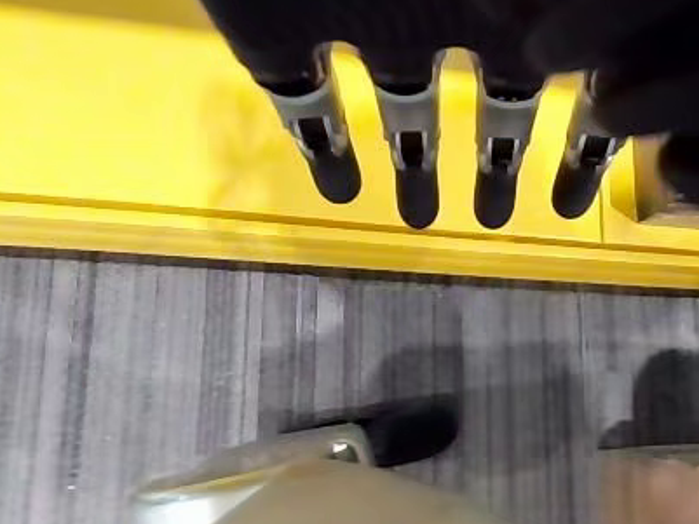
How much farther the spot at pixel column 436, row 470 is than the spot at pixel column 220, row 9 from the camera: 18.3 inches.
The estimated depth of the spot at pixel column 607, row 68 from the camera is 2.2 inches.
The estimated distance from the spot at pixel column 607, row 68 to the spot at pixel column 138, row 470 is 23.3 inches.
Judging by eye, the spot at pixel column 105, row 263 is 23.6 inches from the camera.
Looking through the camera, the spot at pixel column 138, row 470 is about 21.7 inches away.
